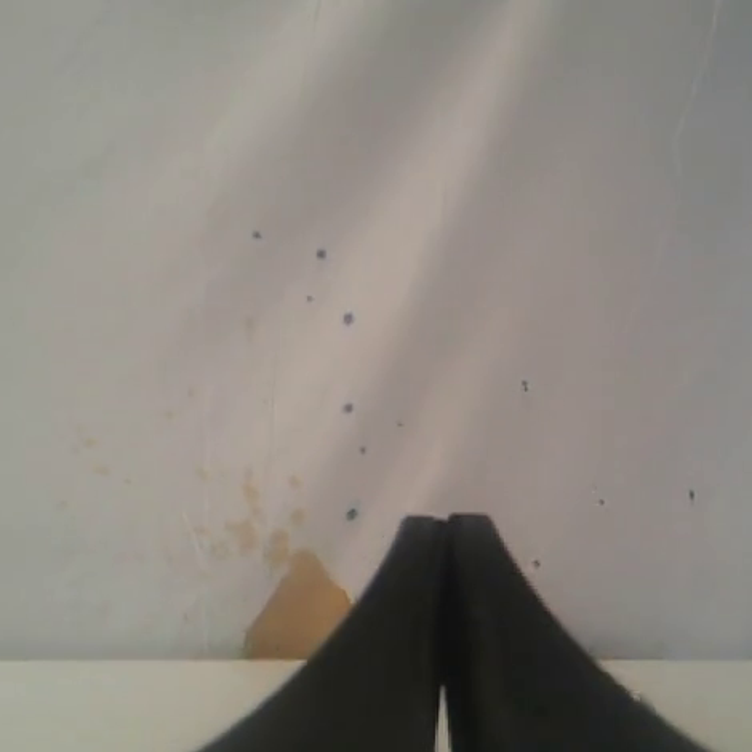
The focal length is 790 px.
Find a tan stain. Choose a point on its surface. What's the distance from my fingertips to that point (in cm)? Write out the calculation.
Where the fingertips would meet: pixel (443, 558), depth ≈ 12.0 cm
Tan stain: pixel (300, 608), depth ≈ 71.5 cm
Ahead = object depth - fingertip depth = 71.5 - 12.0 = 59.5 cm
Right of the fingertips ≈ -12.1 cm
Down from the fingertips ≈ 20.3 cm
Distance = sqrt(ahead^2 + right^2 + down^2) = sqrt(59.5^2 + (-12.1)^2 + 20.3^2) = 64.0 cm
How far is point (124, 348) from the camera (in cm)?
65.3
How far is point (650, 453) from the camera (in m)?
0.731
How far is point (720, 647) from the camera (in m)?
0.788
